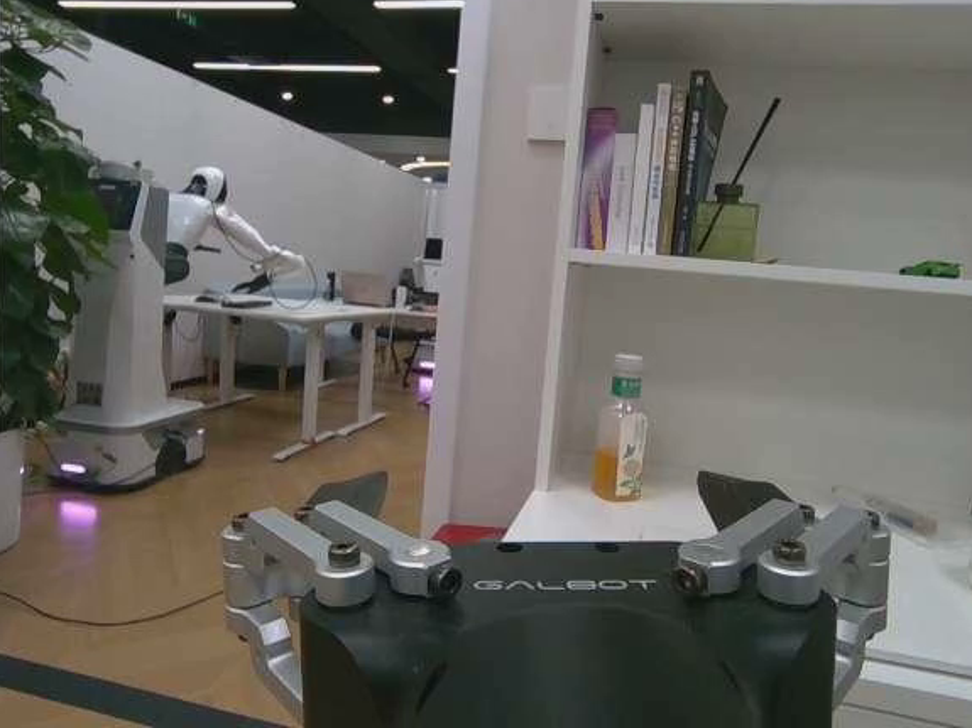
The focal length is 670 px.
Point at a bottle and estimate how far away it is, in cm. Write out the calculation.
Location: (621, 424)
Opposite edges: (614, 501), (630, 355)
Span in the image = sqrt((630 - 614)^2 + (501 - 355)^2) = 147 px
Real span ≈ 20.1 cm
Distance from the camera = focal length * real span / span in the image = 670 * 20.1 / 147 = 91.6 cm
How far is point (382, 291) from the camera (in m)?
4.89
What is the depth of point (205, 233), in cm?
342.3
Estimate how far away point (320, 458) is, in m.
3.35
